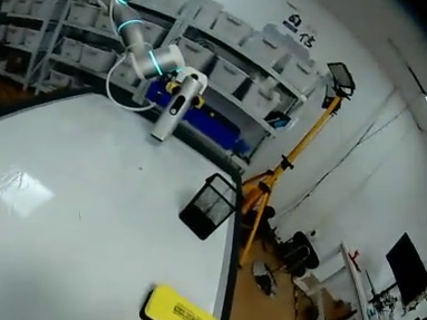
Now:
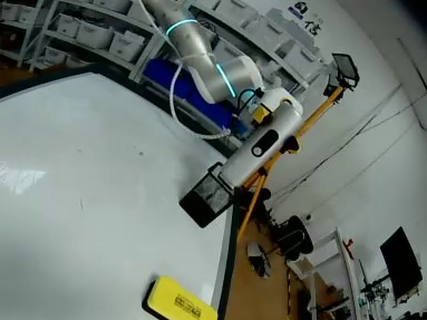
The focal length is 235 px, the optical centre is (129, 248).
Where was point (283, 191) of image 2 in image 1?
[287, 208]
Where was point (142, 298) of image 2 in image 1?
[139, 307]
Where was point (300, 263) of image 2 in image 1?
[306, 279]
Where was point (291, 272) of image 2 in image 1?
[298, 289]
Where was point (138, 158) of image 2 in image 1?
[138, 174]
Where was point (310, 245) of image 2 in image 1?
[316, 260]
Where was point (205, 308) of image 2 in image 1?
[206, 317]
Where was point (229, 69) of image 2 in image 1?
moved
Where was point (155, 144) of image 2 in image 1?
[154, 161]
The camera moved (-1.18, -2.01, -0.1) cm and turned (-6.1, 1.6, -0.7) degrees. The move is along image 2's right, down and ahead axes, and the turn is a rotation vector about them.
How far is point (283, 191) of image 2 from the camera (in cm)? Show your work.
In image 1: (287, 208)
Lens distortion: too large to triangulate
Depth by eye ≈ 223.4 cm
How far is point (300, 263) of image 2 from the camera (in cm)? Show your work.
In image 1: (306, 279)
Lens distortion: too large to triangulate
Depth by eye ≈ 232.8 cm
